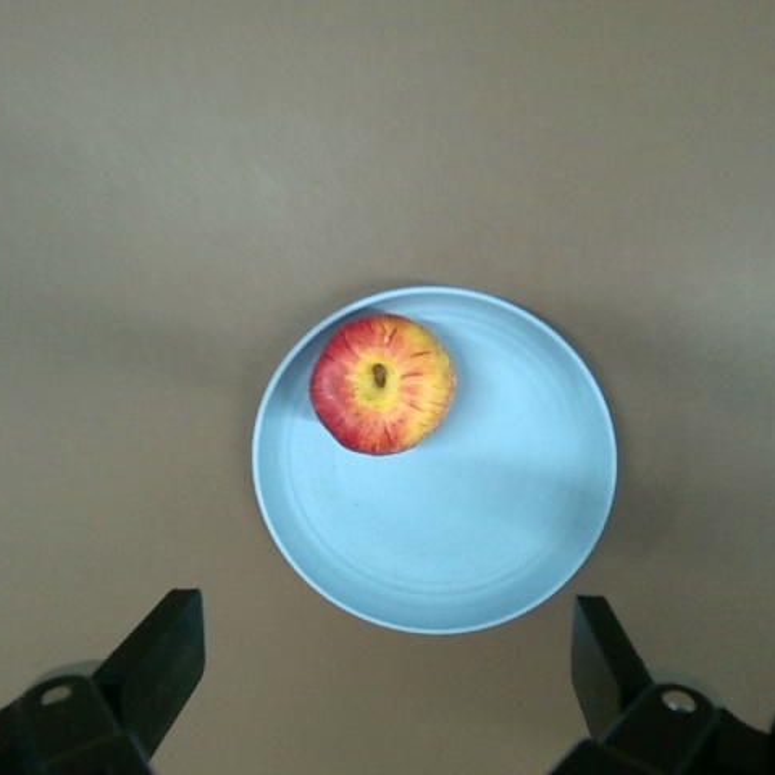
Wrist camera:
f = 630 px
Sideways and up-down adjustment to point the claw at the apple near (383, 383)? left: 1.2 cm; up: 5.5 cm
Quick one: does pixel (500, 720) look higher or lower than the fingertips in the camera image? lower
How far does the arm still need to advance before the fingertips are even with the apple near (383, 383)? about 14.8 cm
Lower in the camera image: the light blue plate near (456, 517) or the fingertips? the fingertips
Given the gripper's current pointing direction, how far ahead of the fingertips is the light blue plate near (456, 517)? about 20.5 cm
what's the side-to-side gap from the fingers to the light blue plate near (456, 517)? right: 2.7 cm
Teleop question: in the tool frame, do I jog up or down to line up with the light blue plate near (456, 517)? down
